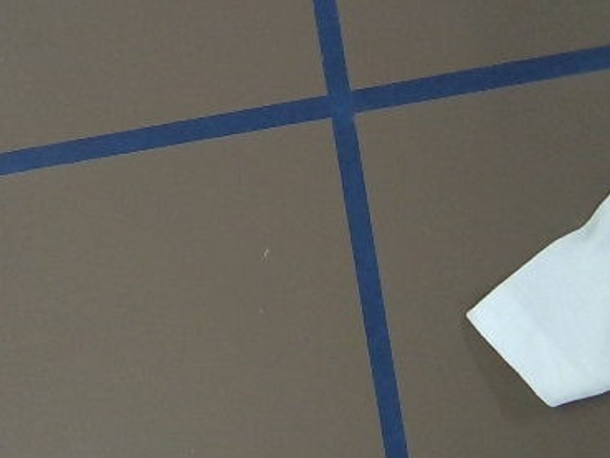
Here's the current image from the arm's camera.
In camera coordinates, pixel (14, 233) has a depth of 34.6 cm.
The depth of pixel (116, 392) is 35.0 cm.
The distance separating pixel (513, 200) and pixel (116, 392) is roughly 19.9 cm.
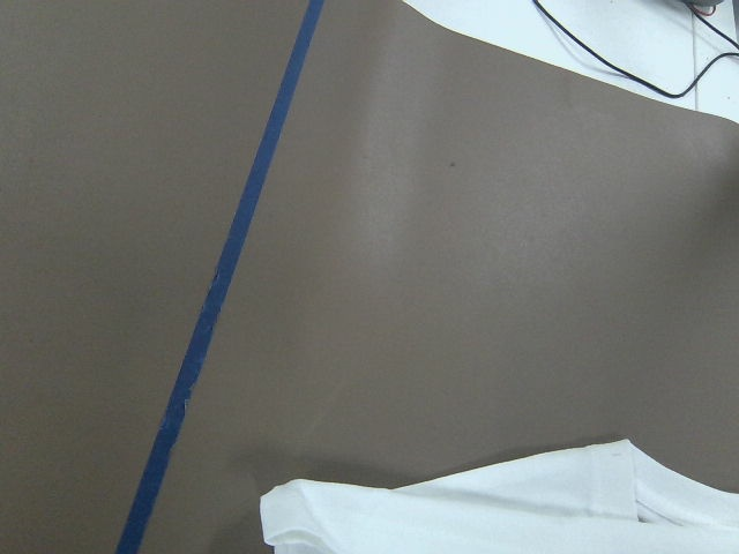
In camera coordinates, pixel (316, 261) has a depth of 32.0 cm.
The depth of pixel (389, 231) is 33.7 cm.
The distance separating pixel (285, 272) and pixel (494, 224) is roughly 14.2 cm.
